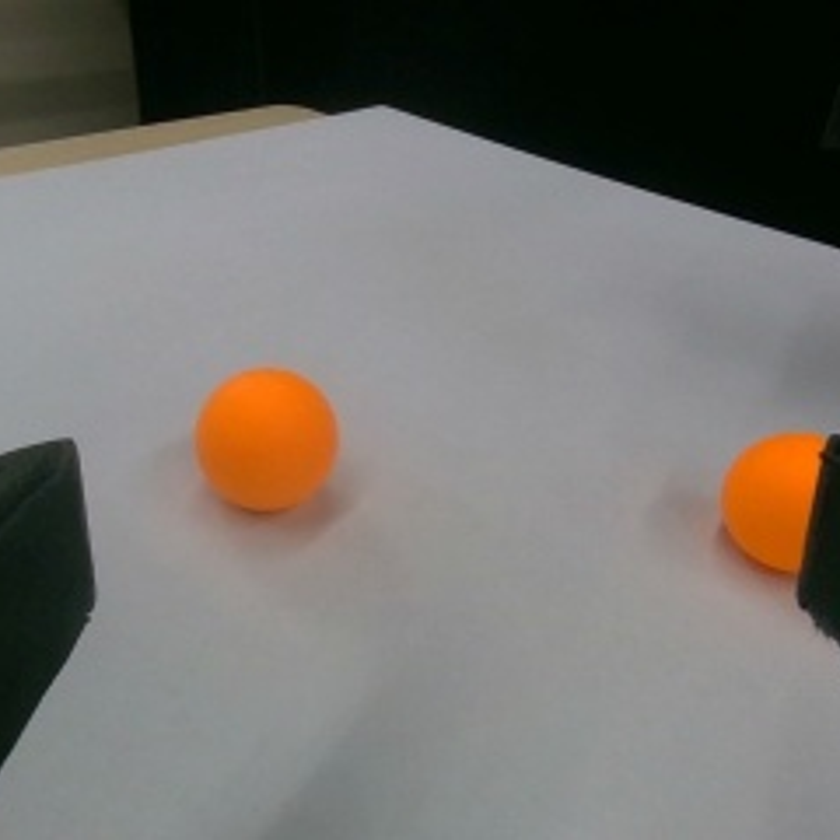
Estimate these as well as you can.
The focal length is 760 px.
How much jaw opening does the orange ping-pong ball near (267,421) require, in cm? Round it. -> about 4cm
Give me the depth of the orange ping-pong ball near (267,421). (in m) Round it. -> about 0.20m
